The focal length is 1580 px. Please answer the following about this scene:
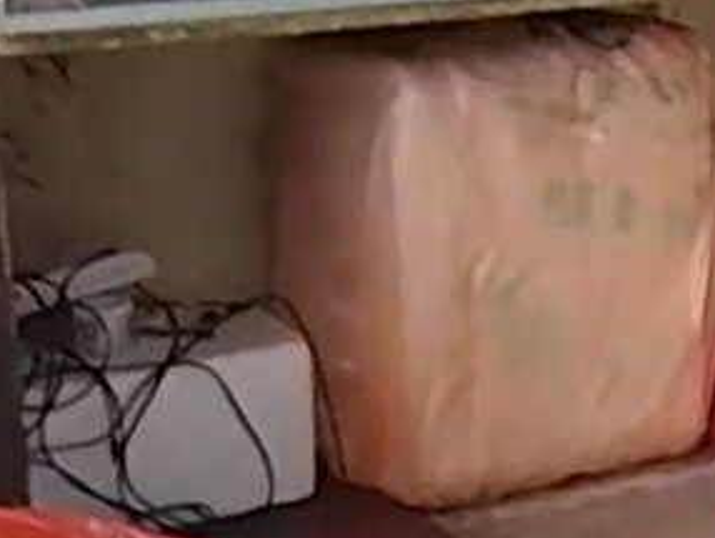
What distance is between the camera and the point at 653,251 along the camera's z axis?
5.251 ft

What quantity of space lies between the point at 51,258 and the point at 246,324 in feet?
0.691

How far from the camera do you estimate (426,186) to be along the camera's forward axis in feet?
4.883

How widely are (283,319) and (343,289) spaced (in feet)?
0.242

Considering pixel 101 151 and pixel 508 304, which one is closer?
pixel 508 304

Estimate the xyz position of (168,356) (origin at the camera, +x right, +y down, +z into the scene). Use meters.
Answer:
(-0.181, 0.084, 1.508)

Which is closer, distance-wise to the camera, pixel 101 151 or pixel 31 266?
pixel 31 266

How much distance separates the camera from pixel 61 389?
145.0 centimetres

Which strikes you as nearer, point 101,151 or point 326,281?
point 326,281

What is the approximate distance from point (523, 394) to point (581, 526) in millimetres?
143

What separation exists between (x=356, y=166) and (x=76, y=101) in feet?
1.134

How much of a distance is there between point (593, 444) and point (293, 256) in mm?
367

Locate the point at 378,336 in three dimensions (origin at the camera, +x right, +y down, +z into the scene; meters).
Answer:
(0.021, 0.066, 1.548)

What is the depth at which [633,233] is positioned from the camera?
1.588 meters

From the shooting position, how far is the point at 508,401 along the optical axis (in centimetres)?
158.5

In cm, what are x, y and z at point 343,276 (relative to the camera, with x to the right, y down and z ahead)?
(-1.4, 0.7, 155.9)

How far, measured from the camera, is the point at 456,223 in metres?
1.509

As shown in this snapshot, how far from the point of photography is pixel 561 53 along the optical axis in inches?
60.00

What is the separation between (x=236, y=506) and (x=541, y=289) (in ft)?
1.221

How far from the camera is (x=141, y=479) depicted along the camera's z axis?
4.938 feet

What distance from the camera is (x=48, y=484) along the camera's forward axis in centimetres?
144.6
